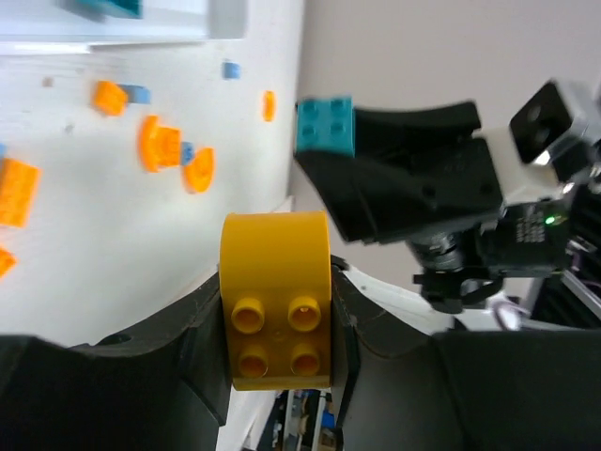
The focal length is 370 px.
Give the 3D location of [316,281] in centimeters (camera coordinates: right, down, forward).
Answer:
(0.4, 1.5, 10.6)

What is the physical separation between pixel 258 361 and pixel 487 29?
74.8 cm

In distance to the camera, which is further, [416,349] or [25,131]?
[25,131]

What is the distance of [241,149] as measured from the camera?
0.49 metres

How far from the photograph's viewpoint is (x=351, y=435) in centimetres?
8.2

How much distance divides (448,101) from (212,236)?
0.53m

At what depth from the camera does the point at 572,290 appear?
3105mm

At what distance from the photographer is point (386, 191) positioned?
22.2 centimetres

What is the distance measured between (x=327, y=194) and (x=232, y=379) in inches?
5.38

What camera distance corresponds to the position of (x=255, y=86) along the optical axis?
49.6 centimetres

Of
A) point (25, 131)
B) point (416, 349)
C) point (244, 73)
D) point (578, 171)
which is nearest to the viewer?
point (416, 349)

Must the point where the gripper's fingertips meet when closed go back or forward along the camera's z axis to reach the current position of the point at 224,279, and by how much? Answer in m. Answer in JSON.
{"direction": "back", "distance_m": 0.045}

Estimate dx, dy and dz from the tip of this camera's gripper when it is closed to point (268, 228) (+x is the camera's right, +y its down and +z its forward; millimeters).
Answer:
(-4, -17, -39)

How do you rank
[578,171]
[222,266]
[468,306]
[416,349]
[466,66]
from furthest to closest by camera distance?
[466,66] → [468,306] → [578,171] → [222,266] → [416,349]

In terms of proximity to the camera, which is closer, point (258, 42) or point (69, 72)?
point (69, 72)

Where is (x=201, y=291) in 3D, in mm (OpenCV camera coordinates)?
(-30, 18, 110)

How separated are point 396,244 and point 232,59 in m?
0.52

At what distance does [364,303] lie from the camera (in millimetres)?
99

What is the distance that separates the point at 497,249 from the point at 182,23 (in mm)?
313

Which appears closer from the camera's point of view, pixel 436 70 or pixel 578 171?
pixel 578 171

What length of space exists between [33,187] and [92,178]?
0.166 ft

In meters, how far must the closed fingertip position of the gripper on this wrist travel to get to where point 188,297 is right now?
0.05

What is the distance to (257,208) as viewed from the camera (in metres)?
0.60

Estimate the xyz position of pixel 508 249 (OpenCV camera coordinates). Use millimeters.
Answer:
(157, 14, 277)

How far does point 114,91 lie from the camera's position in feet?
0.75

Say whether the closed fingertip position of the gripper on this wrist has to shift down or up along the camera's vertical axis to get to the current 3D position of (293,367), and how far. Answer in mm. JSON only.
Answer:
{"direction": "down", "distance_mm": 24}

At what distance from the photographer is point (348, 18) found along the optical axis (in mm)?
689
